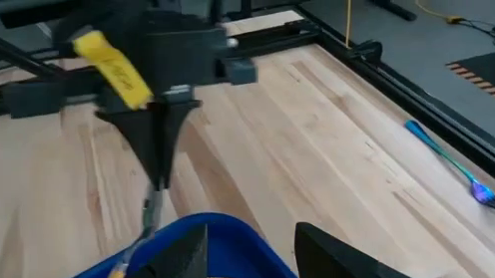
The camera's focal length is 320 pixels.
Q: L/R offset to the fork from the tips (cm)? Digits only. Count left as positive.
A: -31.6
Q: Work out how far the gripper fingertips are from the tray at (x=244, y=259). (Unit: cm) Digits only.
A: 26.1
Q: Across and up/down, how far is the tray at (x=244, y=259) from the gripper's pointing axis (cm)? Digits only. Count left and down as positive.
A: [-1.2, 15.3]
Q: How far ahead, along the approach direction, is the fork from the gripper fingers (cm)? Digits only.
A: 27.7
